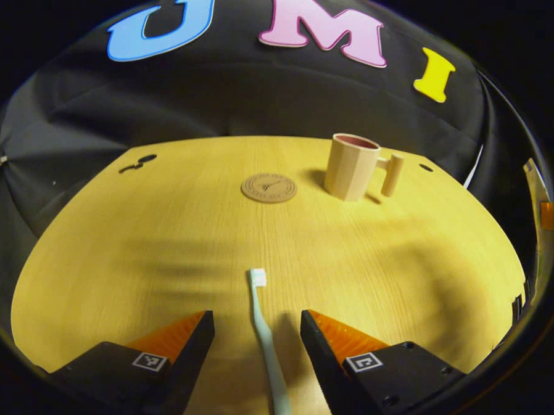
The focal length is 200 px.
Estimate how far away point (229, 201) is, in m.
0.293
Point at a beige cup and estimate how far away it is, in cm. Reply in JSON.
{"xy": [353, 161], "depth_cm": 23.7}
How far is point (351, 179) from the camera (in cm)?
25.8
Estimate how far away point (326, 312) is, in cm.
15.6
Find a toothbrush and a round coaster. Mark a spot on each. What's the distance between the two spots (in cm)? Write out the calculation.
Toothbrush: pixel (257, 278), depth ~ 18.3 cm
Round coaster: pixel (271, 189), depth ~ 31.5 cm
Difference in the image plane ~ 12.8 cm
Depth difference = 31.5 - 18.3 = 13.2 cm
Distance = sqrt(difference in the image plane**2 + depth difference**2) = sqrt(12.8**2 + 13.2**2) = 18.4 cm
